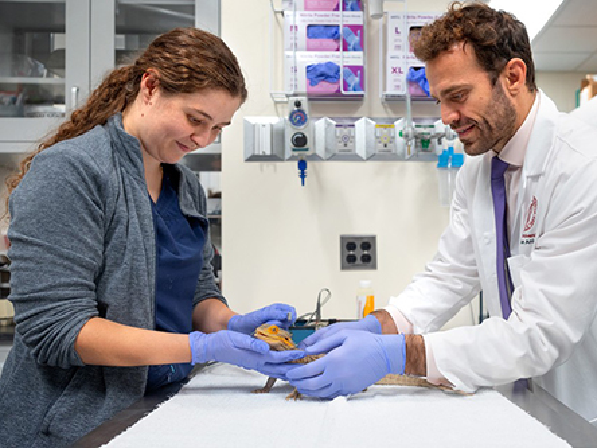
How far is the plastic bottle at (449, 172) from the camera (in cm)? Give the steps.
Opposite edges: (455, 147), (439, 198)
True span ≈ 22.5 cm
Span in the image = √((455 - 439)² + (198 - 147)²) = 53 px
Focal length ≈ 530 px
Depth = focal length · true span / span in the image = 530 · 22.5 / 53 = 225.0 cm
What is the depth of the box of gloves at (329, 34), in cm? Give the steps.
Opposite edges: (284, 30), (363, 32)
True span ≈ 33.2 cm
Span in the image = √((363 - 284)² + (32 - 30)²) = 79 px
Depth = focal length · true span / span in the image = 530 · 33.2 / 79 = 222.7 cm
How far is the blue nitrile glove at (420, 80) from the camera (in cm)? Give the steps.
Opposite edges: (414, 66), (420, 98)
True span ≈ 13.4 cm
Span in the image = √((420 - 414)² + (98 - 66)²) = 33 px
Depth = focal length · true span / span in the image = 530 · 13.4 / 33 = 215.2 cm
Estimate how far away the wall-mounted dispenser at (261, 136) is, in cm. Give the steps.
Opposite edges: (263, 116), (263, 161)
True span ≈ 18.9 cm
Span in the image = 161 - 116 = 45 px
Depth = focal length · true span / span in the image = 530 · 18.9 / 45 = 222.6 cm
